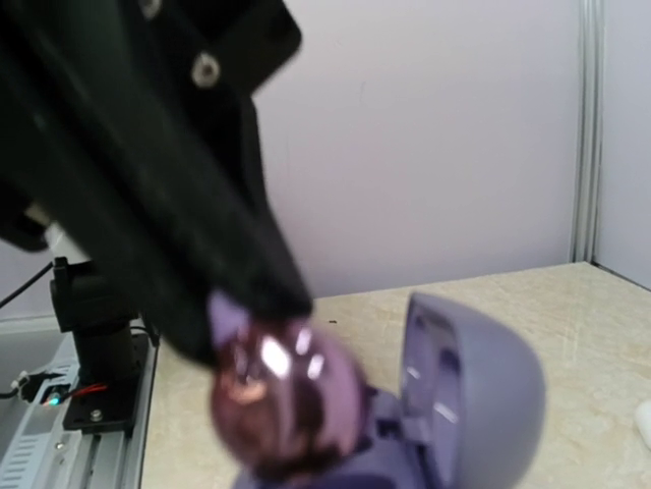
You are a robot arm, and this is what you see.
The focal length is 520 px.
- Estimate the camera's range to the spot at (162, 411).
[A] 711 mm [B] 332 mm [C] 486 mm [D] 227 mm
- [C]
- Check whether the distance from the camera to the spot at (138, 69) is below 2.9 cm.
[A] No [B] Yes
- [A]
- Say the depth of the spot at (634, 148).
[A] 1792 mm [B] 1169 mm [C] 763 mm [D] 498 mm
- [C]
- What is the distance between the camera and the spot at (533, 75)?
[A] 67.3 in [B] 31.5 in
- [B]
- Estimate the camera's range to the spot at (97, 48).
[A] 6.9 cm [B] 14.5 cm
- [A]
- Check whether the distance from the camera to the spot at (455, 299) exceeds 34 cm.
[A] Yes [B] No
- [A]
